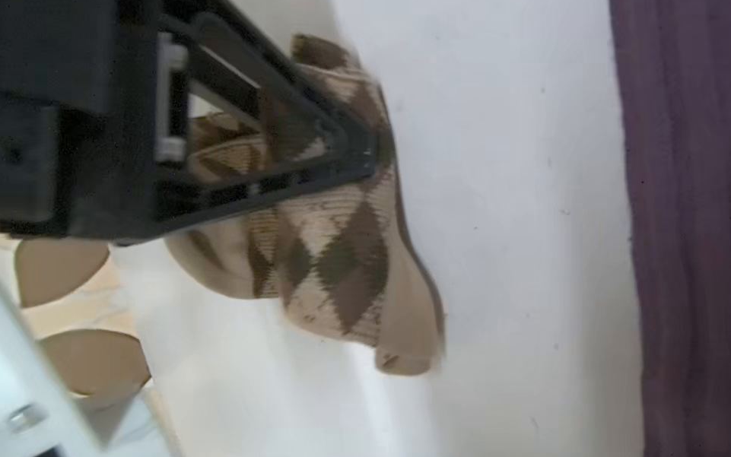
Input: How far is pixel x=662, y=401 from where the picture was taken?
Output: 11.7 cm
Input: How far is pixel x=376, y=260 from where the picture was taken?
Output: 17.1 cm
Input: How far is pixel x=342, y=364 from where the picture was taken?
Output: 25.5 cm
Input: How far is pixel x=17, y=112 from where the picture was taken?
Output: 10.9 cm
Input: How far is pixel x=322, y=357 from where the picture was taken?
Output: 27.0 cm
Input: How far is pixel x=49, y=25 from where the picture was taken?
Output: 11.1 cm
